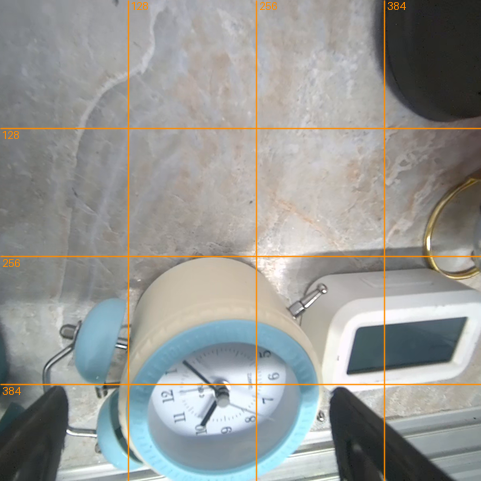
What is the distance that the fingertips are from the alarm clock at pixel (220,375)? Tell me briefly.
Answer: About 1.6cm from the alarm clock at pixel (220,375).
